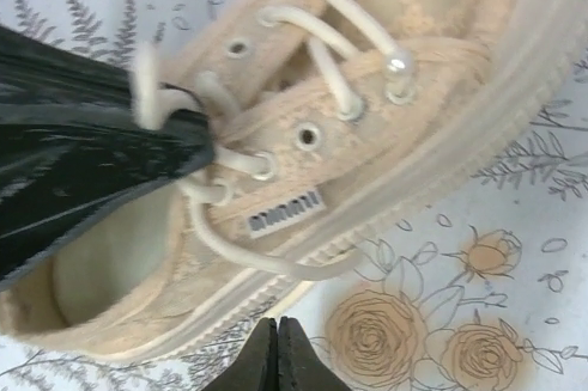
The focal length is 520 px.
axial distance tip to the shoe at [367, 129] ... 51 millimeters
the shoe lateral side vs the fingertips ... Right
